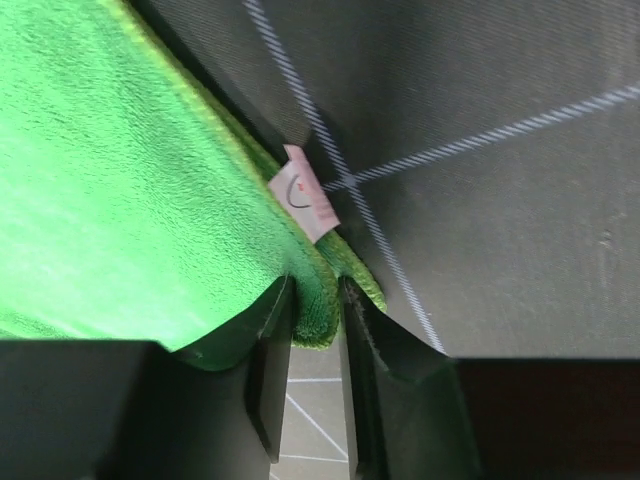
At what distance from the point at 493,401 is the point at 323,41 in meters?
0.089

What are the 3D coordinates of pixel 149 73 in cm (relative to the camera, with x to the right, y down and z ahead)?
(-4.8, -4.7, 10.9)

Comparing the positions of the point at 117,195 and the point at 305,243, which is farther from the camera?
the point at 117,195

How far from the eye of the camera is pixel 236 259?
0.152 m

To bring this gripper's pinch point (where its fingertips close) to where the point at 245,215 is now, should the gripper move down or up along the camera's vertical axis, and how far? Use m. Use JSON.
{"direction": "up", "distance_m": 0.026}

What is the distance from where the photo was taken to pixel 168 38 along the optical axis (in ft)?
0.344

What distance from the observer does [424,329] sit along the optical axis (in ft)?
0.518

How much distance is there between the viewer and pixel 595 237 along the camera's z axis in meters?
0.110

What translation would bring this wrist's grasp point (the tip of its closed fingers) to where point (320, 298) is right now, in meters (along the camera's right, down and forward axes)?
(0.002, 0.004, -0.005)

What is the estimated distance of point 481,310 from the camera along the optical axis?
5.58 inches

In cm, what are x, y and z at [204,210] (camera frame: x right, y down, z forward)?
(-4.2, -1.0, 13.9)

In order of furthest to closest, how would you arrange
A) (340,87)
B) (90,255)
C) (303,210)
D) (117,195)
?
(90,255)
(117,195)
(303,210)
(340,87)

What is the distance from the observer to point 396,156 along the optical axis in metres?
0.110

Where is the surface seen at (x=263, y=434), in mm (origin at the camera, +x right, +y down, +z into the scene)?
(-12, 39, 78)

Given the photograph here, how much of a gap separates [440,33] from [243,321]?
0.081 metres

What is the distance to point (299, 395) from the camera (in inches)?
9.04

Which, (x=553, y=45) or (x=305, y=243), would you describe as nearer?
(x=553, y=45)

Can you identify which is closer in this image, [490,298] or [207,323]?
[490,298]

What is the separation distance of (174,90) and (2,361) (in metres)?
0.094

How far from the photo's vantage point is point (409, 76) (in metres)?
0.095

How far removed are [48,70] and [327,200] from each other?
96mm

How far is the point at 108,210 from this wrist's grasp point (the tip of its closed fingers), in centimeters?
8.9

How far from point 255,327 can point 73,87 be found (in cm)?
9.7

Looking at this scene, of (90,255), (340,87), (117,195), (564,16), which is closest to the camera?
(564,16)

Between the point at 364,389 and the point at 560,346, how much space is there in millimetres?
111

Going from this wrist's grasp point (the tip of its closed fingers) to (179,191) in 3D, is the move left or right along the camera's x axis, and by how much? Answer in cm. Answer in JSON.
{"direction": "left", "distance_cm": 4.7}

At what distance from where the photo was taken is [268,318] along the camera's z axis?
9.7 centimetres
